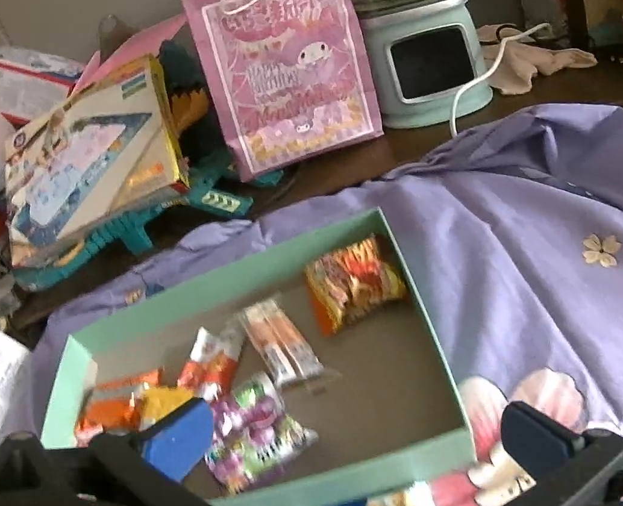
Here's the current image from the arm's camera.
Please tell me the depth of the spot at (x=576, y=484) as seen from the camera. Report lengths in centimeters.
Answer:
5.8
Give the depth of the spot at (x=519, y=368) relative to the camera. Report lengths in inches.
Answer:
11.9
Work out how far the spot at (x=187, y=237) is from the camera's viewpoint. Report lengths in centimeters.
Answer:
57.2
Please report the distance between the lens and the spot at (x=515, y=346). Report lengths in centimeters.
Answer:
31.7
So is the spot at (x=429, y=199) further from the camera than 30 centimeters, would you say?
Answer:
Yes
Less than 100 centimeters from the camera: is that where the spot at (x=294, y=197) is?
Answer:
Yes
